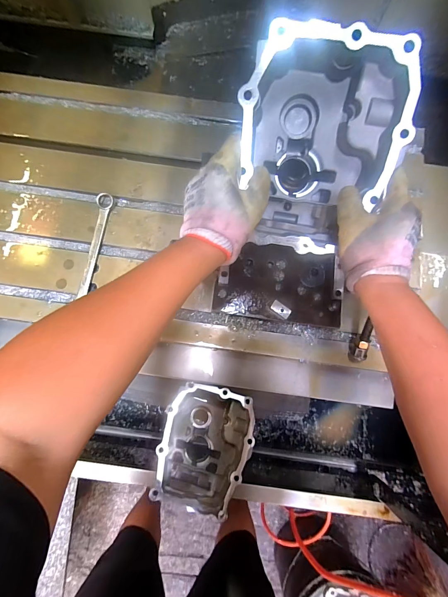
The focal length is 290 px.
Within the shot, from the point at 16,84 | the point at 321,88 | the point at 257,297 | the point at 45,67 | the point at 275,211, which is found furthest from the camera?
the point at 45,67

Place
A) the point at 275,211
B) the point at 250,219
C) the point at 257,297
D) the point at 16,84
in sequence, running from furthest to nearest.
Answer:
the point at 16,84 > the point at 257,297 > the point at 275,211 > the point at 250,219

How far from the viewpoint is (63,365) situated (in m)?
0.21

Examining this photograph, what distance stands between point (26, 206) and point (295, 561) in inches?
50.02

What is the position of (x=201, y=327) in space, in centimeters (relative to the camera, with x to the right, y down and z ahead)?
(-4.4, 5.7, 56.6)

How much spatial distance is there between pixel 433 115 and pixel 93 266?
1345 millimetres

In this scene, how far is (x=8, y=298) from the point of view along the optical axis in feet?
1.89

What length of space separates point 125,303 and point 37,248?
461mm

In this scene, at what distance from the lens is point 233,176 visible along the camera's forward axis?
1.034ft

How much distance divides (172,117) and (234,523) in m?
1.16

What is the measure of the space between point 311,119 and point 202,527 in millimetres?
1396

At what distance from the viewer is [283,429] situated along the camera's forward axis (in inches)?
37.33

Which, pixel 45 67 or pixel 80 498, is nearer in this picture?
pixel 80 498

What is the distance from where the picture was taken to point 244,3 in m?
0.98

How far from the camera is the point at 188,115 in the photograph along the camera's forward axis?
64.3cm

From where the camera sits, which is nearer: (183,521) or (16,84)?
(16,84)

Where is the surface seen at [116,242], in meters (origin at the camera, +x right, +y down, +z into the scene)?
(-0.218, -0.114, 0.591)

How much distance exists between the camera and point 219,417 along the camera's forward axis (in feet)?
2.25

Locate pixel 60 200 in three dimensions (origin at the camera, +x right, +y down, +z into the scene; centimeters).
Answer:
(-33.7, -20.2, 59.6)

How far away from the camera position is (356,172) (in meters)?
0.41

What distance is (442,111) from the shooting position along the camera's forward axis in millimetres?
1086

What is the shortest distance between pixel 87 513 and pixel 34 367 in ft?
4.24
